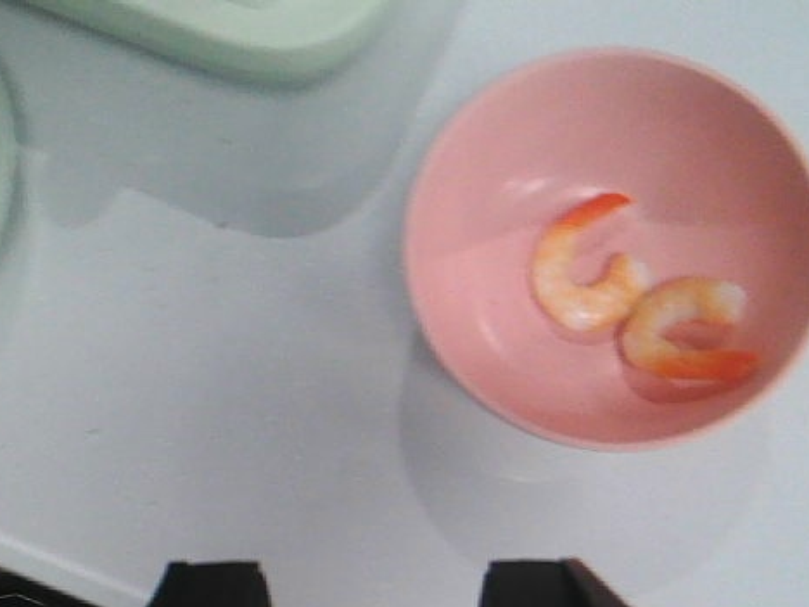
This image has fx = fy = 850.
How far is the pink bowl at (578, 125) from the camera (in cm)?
27.7
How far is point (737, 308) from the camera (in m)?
0.297
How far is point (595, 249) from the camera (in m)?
0.323
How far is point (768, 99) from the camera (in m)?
0.350
